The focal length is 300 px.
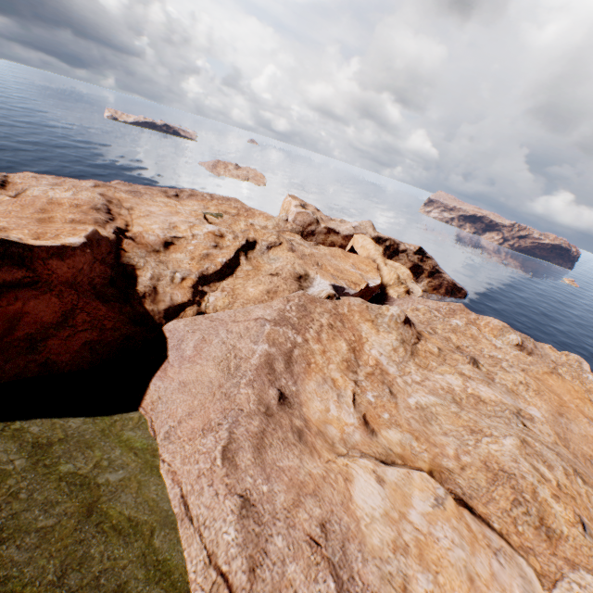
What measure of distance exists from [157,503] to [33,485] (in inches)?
184

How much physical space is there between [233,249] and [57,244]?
21.1 meters

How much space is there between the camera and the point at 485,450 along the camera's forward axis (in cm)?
1936

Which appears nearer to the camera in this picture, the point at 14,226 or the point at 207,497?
the point at 207,497

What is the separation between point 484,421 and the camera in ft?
74.3

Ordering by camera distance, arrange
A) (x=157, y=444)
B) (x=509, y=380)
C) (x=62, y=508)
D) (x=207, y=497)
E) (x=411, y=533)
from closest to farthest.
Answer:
1. (x=62, y=508)
2. (x=207, y=497)
3. (x=411, y=533)
4. (x=157, y=444)
5. (x=509, y=380)

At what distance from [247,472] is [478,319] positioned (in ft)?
159

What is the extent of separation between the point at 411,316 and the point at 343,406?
982 inches

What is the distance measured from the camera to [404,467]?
17.8 meters

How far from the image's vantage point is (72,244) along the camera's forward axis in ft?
64.8

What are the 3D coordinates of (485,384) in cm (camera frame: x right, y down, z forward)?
(1758, 821, 2752)

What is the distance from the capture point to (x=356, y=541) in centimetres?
1306

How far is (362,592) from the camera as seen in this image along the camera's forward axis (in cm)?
1152

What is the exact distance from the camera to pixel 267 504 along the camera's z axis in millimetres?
13375

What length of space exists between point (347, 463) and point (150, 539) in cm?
996

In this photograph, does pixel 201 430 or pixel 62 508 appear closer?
pixel 62 508

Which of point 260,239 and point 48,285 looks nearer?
point 48,285

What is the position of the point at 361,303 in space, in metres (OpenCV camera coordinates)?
(7.70, 0.82, 34.97)

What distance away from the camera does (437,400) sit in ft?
79.8

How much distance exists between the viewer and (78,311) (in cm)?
1892

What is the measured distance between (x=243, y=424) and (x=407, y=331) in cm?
2175

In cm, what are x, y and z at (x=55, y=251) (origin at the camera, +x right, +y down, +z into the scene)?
(-1441, -268, 1770)

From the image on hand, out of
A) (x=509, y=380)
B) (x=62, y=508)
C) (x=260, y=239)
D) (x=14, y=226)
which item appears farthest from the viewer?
(x=260, y=239)
